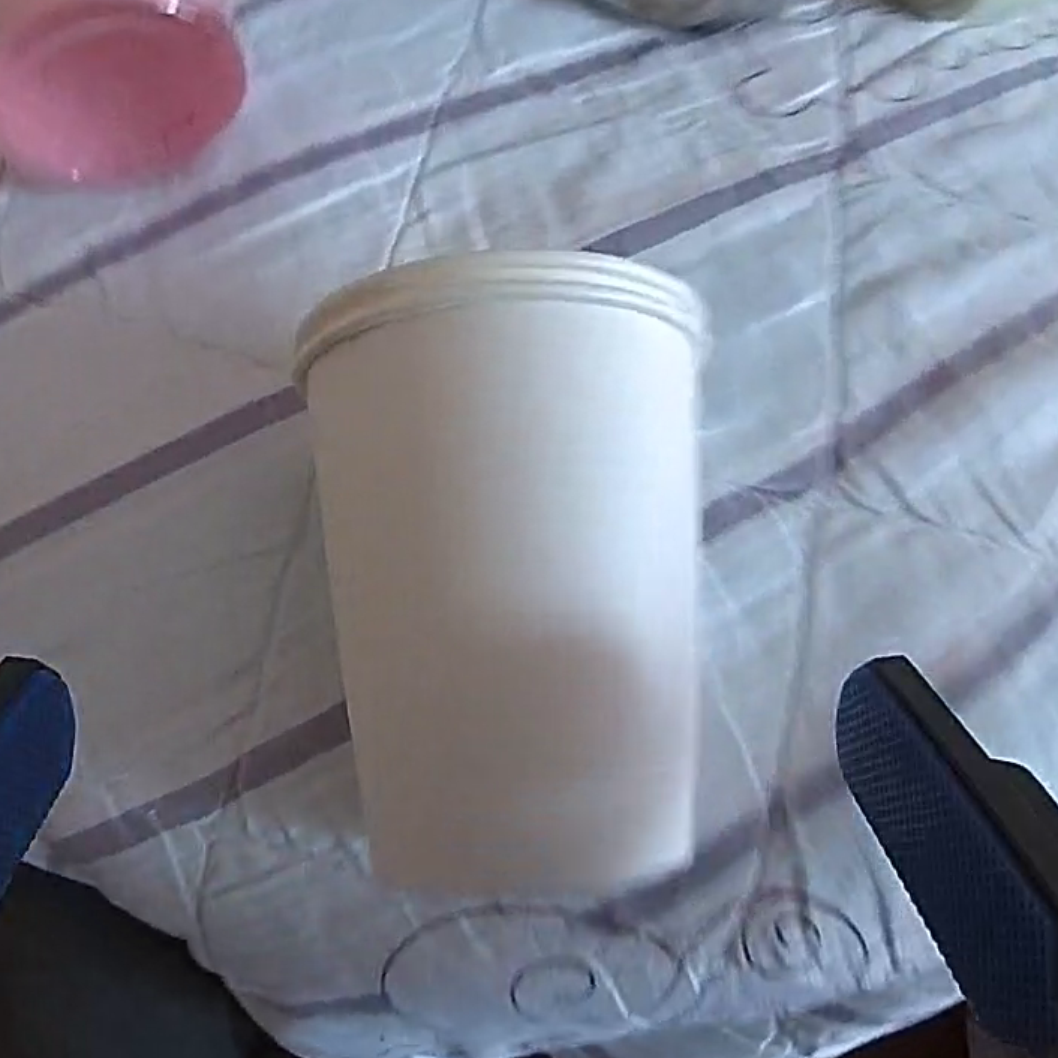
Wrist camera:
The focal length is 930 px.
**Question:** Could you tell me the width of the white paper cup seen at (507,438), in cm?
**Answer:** ~5.8 centimeters

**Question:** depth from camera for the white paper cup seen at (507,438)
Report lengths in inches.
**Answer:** ~5.2 inches

